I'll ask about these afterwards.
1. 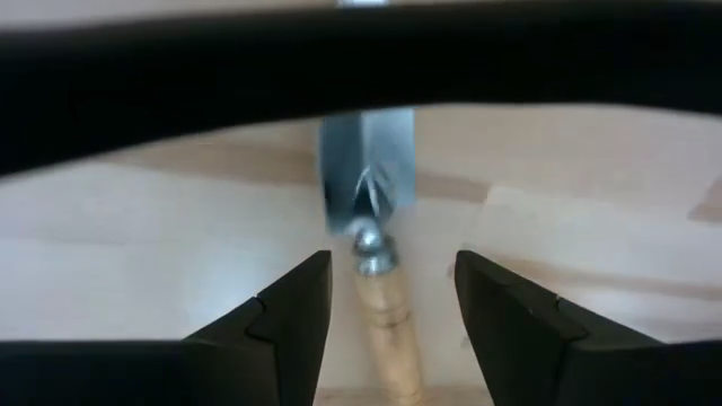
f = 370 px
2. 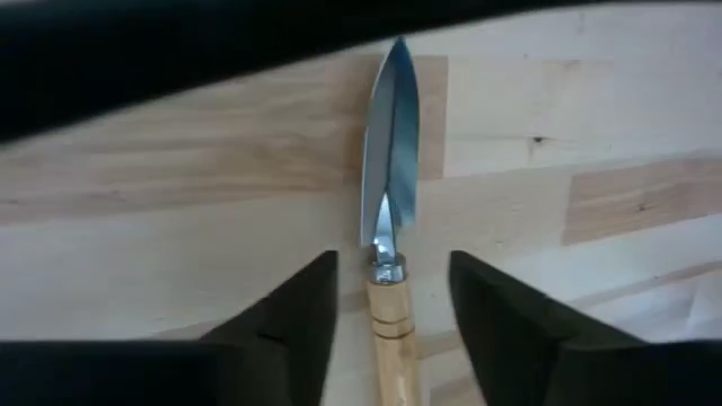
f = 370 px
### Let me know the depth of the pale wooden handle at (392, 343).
15.1 centimeters

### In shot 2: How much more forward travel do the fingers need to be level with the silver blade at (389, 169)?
2.9 centimeters

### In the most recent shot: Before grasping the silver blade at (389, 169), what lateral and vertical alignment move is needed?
left by 0.1 centimeters; up by 2.3 centimeters

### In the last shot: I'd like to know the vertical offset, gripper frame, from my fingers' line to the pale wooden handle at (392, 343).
down by 5.0 centimeters

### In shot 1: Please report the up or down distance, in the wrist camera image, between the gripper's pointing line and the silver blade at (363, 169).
up by 2.5 centimeters

